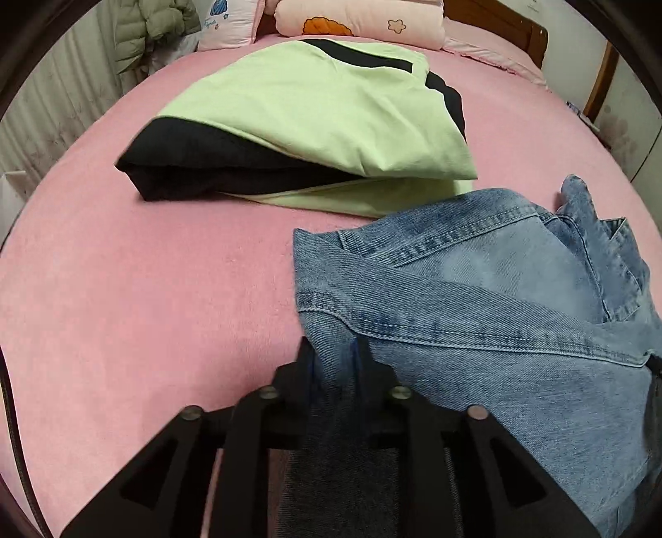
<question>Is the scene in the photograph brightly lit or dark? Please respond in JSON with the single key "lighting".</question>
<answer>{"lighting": "brightly lit"}</answer>
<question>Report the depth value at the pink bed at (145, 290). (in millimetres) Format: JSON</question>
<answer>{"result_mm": 127}</answer>
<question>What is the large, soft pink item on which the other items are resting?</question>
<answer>A bed</answer>
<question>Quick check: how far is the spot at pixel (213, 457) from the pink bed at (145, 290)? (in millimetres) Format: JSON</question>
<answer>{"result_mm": 114}</answer>
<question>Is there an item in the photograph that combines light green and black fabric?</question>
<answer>Yes, there is.</answer>
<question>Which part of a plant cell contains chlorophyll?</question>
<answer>The chloroplast</answer>
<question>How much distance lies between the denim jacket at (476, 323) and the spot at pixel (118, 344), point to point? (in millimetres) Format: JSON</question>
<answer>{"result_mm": 201}</answer>
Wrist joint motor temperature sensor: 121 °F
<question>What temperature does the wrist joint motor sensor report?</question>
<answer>The wrist joint motor sensor reports 121 °F.</answer>
